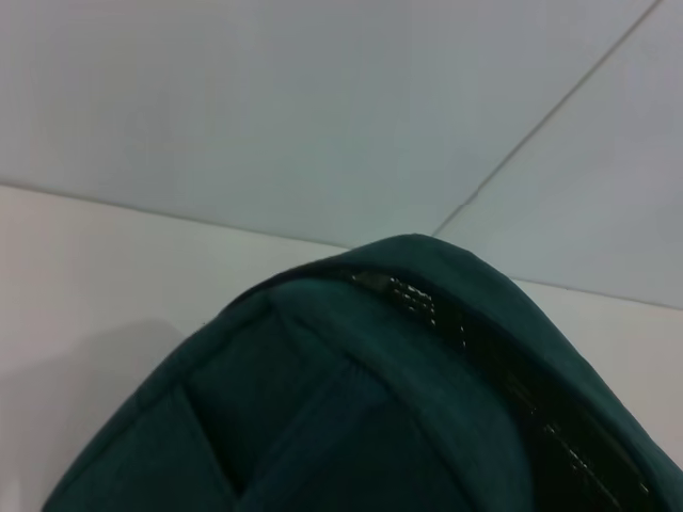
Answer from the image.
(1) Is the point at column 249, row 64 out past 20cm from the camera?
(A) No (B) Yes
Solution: (B) Yes
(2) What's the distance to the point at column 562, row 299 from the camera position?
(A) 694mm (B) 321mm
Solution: (A) 694mm
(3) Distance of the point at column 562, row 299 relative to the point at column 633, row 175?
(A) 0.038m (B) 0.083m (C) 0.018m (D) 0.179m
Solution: (D) 0.179m
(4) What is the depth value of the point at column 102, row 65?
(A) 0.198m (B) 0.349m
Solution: (B) 0.349m
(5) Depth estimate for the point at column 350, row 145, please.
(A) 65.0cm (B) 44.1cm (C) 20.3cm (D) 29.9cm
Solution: (B) 44.1cm
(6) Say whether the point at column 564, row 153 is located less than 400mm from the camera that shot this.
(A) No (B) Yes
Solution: (A) No
